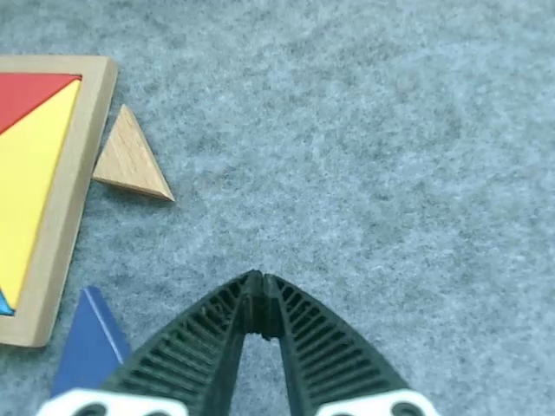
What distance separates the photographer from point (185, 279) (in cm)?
14.9

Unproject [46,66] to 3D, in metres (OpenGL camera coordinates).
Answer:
(-0.107, 0.063, -0.173)

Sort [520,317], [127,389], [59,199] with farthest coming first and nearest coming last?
[59,199] → [520,317] → [127,389]

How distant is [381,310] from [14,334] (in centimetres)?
13.3

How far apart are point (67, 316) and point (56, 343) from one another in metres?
0.010

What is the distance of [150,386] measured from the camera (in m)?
0.079

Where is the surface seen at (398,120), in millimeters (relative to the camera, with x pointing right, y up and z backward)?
(44, 35, -155)

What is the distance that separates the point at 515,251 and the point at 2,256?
190mm

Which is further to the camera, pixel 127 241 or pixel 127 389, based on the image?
pixel 127 241

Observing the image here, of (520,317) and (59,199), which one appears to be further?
(59,199)

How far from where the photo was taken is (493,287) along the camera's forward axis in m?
0.136

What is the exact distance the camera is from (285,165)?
0.156 meters

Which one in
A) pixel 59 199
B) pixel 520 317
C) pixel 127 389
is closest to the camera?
pixel 127 389

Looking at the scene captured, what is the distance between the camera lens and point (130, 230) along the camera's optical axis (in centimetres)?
15.7

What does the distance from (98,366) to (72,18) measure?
162mm

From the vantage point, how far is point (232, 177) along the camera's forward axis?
15.8 centimetres

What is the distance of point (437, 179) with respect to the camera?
0.147m

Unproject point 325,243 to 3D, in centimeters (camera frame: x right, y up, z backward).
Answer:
(1.4, -1.3, -14.6)

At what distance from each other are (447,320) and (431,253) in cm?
2.3

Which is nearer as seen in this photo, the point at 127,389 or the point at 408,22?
the point at 127,389

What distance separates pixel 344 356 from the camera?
0.290ft

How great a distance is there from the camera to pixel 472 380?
12.9cm

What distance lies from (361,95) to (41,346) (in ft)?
0.511
